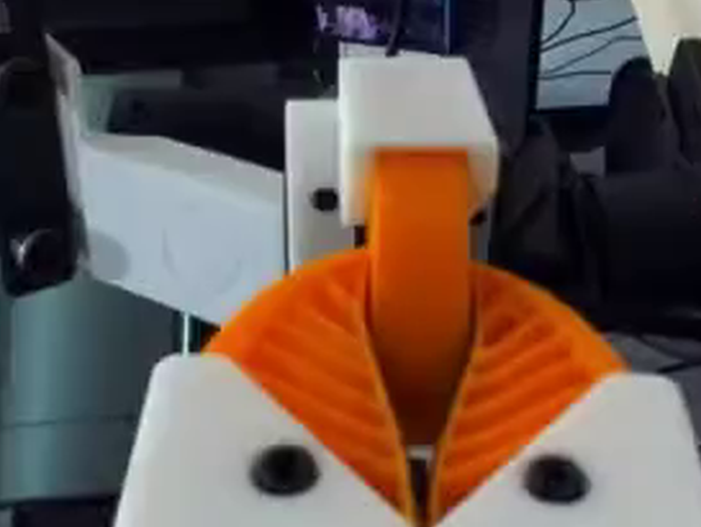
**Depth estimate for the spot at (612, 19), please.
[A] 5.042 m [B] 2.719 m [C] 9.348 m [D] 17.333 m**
B

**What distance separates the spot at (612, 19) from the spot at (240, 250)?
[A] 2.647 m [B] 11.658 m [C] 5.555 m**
A

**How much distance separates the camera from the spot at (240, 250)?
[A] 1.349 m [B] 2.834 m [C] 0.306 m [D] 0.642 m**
C

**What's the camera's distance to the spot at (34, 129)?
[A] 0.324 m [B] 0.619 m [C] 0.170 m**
A

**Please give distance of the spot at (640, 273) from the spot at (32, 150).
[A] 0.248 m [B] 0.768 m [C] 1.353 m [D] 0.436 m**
A

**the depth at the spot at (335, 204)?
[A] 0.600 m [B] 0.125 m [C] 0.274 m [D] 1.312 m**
C

